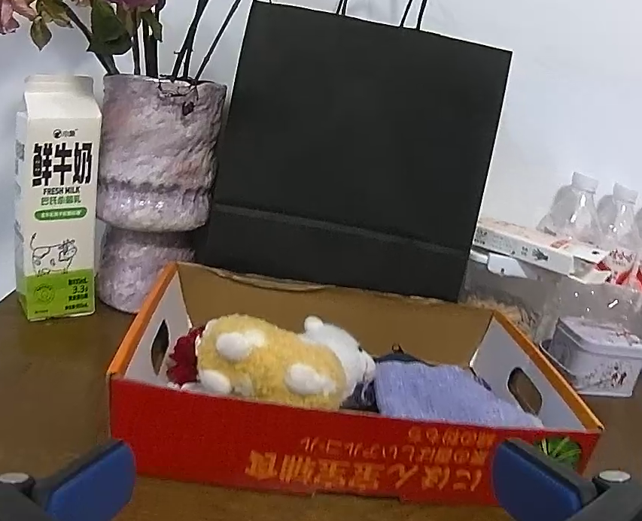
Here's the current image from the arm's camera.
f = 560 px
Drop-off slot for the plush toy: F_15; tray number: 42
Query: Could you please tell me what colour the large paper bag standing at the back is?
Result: It is black.
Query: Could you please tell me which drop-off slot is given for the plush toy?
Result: Slot F_15.
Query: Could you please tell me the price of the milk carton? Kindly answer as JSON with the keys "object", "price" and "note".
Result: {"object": "milk carton", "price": null, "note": "The price cannot be told from the photo."}
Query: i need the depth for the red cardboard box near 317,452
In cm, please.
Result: 32
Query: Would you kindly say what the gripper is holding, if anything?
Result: The gripper does not appear to be holding anything.
